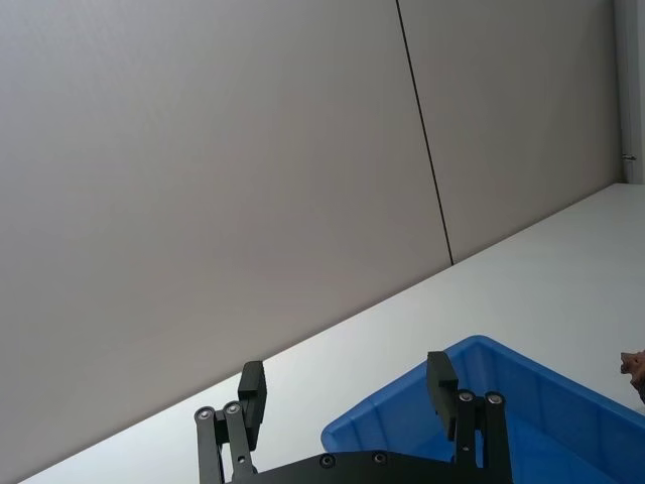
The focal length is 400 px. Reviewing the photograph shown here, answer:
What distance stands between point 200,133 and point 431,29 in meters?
0.368

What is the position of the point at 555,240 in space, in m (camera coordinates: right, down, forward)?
(0.383, 0.008, 0.652)

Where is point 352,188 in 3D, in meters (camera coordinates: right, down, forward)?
(0.041, -0.070, 0.580)

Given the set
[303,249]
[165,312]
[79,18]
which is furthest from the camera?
[303,249]

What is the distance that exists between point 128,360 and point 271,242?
23.5 cm

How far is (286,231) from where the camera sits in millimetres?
553

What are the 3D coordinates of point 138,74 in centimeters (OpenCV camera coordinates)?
(-21.2, -18.5, 45.1)

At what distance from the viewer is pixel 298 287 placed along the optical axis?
0.576 m

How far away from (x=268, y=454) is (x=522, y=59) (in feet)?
2.233

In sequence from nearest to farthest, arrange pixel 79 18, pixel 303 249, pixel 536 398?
1. pixel 536 398
2. pixel 79 18
3. pixel 303 249

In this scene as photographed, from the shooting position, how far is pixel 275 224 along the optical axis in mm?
545

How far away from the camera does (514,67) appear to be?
0.641 metres

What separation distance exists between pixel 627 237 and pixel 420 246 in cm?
30.7

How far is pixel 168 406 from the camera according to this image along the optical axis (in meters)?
0.526

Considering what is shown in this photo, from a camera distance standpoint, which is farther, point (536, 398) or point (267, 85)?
point (267, 85)

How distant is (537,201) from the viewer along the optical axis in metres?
0.722

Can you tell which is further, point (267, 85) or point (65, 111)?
point (267, 85)

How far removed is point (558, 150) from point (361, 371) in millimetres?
547

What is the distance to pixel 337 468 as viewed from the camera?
0.426 ft

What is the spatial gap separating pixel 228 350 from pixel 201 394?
65 millimetres

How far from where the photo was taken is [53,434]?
479 millimetres

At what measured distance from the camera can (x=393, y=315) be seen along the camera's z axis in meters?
0.580

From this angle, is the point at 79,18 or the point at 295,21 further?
the point at 295,21
